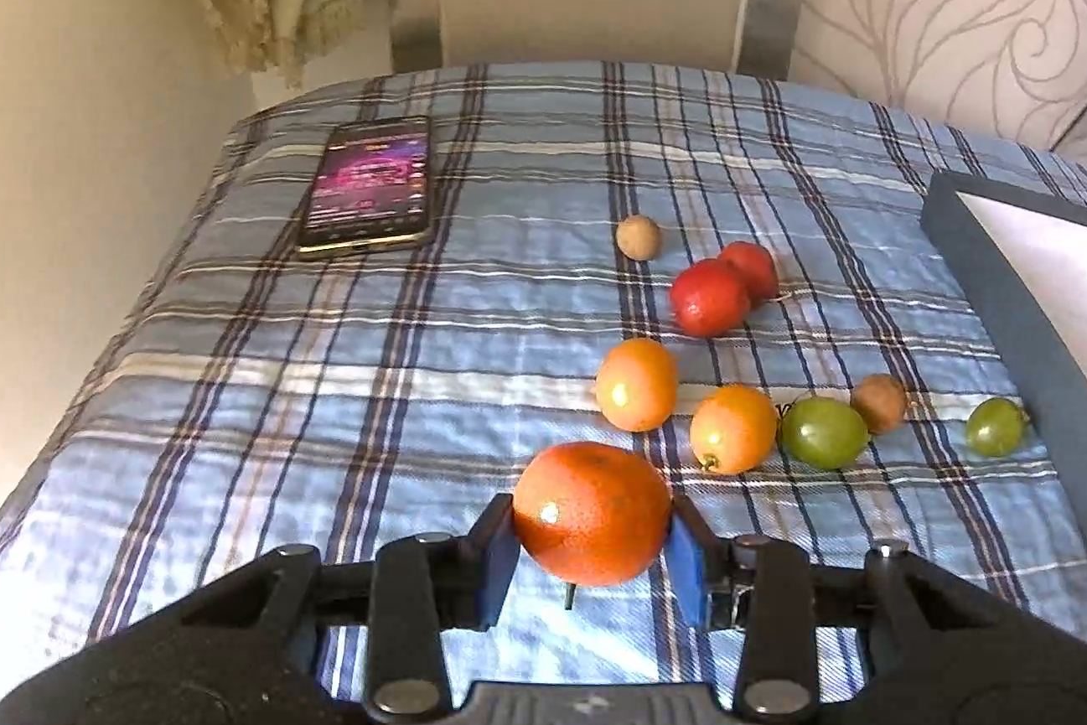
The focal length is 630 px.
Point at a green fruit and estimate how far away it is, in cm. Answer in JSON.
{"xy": [825, 433], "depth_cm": 22.0}
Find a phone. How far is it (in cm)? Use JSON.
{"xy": [369, 199], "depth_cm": 33.6}
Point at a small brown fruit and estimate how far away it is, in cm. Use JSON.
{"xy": [881, 400], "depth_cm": 23.5}
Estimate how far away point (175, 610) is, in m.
0.068
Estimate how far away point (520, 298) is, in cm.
29.2
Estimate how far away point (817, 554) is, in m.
0.197
